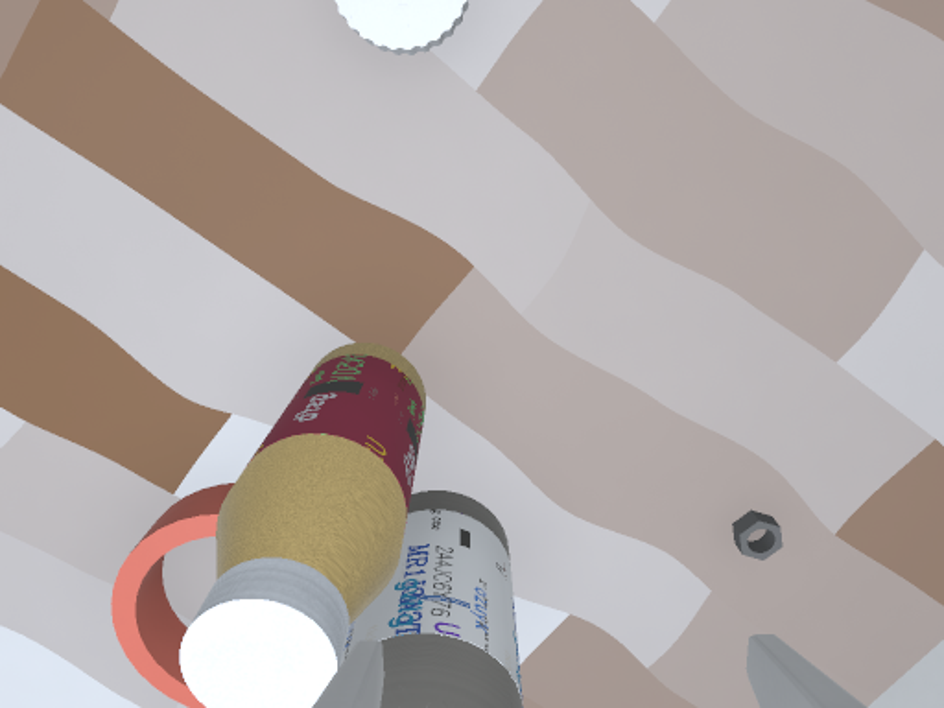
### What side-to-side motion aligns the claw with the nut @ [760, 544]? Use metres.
Right 0.10 meters

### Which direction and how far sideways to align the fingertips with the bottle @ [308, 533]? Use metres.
Left 0.05 meters

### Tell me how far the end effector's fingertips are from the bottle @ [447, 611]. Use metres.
Approximately 0.12 meters

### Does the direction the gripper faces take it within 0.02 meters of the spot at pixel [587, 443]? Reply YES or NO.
NO

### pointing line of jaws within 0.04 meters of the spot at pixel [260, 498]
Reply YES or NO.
NO

